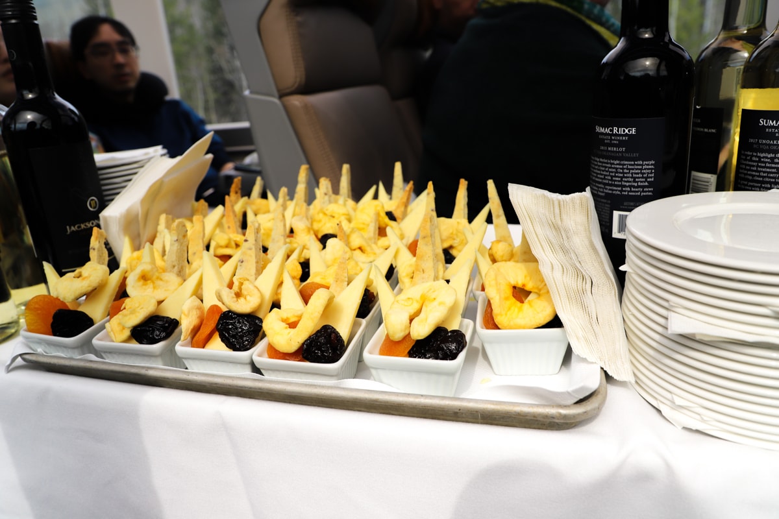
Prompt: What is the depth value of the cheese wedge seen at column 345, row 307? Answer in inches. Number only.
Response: 17.8

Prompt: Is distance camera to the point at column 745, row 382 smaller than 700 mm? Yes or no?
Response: yes

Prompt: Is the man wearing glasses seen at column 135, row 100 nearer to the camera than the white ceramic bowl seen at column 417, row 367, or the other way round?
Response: white ceramic bowl

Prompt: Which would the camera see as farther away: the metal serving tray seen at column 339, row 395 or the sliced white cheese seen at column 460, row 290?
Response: sliced white cheese

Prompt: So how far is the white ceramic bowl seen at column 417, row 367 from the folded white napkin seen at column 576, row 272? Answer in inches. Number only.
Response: 4.8

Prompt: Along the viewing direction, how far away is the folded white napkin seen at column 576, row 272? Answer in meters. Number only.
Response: 0.415

